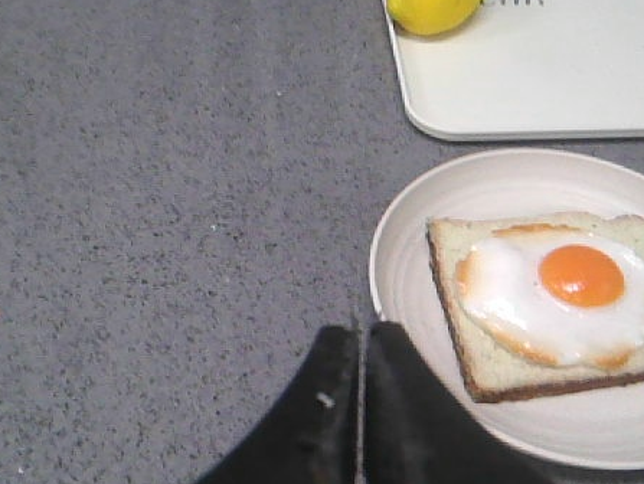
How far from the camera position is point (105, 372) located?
0.342m

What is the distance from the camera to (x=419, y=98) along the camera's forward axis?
485 millimetres

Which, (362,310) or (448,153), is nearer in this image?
(362,310)

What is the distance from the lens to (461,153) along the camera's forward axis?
452mm

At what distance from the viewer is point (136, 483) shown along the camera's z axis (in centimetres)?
30.7

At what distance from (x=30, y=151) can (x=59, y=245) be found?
8.4cm

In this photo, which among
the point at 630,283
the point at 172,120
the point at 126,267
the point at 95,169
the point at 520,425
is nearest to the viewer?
the point at 520,425

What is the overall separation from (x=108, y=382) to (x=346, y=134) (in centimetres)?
21.5

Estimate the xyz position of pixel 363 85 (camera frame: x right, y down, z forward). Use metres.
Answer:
(0.030, -0.111, 0.497)

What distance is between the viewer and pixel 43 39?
1.728 feet

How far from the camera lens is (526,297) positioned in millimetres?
342

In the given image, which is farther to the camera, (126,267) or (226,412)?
(126,267)

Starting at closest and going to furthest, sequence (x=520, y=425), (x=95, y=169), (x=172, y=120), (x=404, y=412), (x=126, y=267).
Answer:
(x=404, y=412) < (x=520, y=425) < (x=126, y=267) < (x=95, y=169) < (x=172, y=120)

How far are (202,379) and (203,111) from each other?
0.204 metres

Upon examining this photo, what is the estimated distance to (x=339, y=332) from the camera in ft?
0.387

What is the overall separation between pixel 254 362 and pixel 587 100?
0.306 metres

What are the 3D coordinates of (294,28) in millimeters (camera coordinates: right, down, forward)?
(-21, -167, 545)

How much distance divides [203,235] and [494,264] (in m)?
0.161

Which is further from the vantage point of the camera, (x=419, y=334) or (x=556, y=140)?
(x=556, y=140)

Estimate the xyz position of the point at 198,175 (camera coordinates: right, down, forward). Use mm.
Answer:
(-75, -41, 432)

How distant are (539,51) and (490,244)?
0.768ft

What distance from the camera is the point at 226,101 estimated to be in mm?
481

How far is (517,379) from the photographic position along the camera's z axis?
1.058 feet
